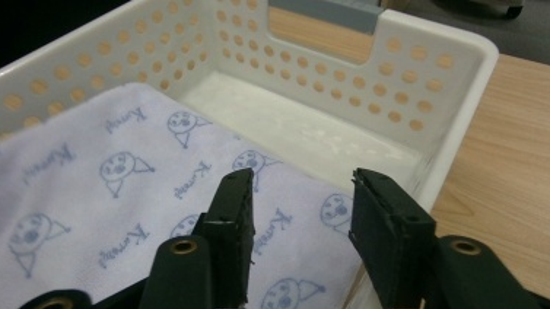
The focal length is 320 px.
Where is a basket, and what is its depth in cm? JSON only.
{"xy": [345, 115], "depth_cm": 23.8}
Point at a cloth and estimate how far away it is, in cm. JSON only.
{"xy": [95, 185], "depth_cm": 17.6}
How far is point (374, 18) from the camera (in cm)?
18.3
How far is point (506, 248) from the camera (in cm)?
18.0
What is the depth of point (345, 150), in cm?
22.6
